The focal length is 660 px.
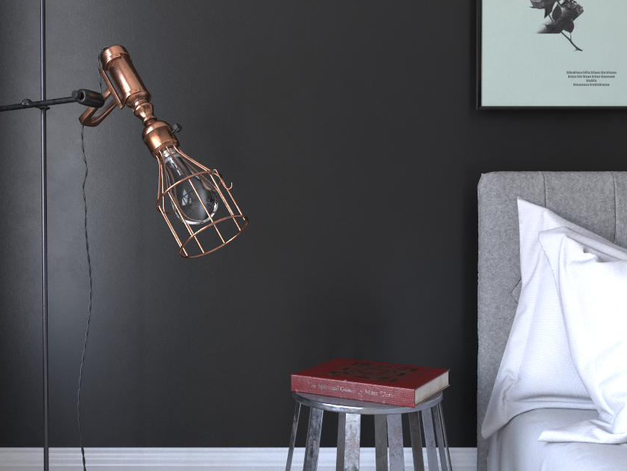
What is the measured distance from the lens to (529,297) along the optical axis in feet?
6.80

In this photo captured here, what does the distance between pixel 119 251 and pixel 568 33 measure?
1.74m

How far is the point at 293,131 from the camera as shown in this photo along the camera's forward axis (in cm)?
234

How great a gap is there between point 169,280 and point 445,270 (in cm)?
98

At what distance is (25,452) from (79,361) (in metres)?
0.38

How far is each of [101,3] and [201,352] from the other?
128cm

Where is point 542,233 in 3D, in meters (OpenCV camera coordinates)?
(0.71, -0.01, 2.06)

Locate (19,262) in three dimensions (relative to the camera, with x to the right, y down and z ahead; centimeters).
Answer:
(-104, 10, 233)

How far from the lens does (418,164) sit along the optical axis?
7.70ft

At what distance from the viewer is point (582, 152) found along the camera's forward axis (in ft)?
7.73

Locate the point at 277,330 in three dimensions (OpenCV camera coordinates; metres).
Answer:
(-0.13, 0.34, 2.34)

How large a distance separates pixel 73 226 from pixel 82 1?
2.61ft

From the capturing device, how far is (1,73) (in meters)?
2.33

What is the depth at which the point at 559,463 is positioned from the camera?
1574mm

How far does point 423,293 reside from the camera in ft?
7.71

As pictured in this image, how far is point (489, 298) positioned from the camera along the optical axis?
220 centimetres

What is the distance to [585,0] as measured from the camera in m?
2.31

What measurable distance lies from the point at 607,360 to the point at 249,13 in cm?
161
